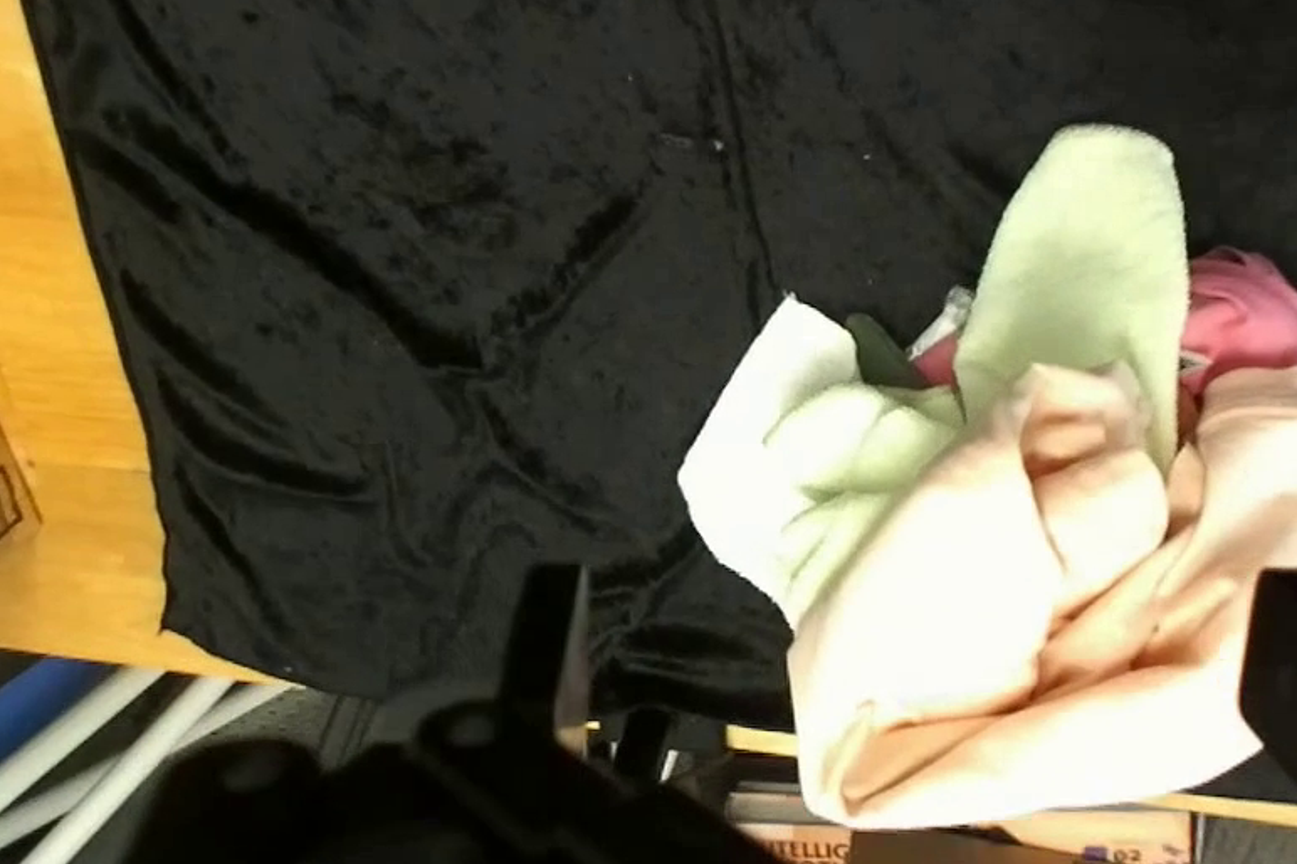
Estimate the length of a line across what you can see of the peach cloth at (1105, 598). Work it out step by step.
Physical span ~ 16.2 cm
Edges: (1085, 374), (1123, 799)
Apparent span = sqrt((1123 - 1085)**2 + (799 - 374)**2) = 427 px
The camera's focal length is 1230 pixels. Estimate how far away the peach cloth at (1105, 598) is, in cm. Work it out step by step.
Distance = focal length * physical span / apparent span = 1230 * 16.2 / 427 = 46.7 cm
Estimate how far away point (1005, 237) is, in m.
0.519
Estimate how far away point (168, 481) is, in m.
0.708
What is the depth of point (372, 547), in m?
0.703
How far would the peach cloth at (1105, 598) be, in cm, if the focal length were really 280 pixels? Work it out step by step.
Distance = focal length * physical span / apparent span = 280 * 16.2 / 427 = 10.6 cm
